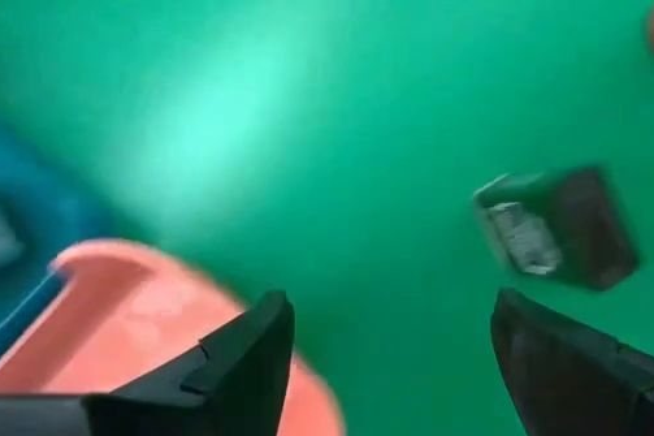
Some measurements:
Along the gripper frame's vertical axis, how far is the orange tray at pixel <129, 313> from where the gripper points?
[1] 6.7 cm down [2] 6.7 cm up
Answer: 1
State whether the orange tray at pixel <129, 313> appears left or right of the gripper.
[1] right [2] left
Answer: 2
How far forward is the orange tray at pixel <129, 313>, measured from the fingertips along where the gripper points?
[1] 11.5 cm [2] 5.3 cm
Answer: 1
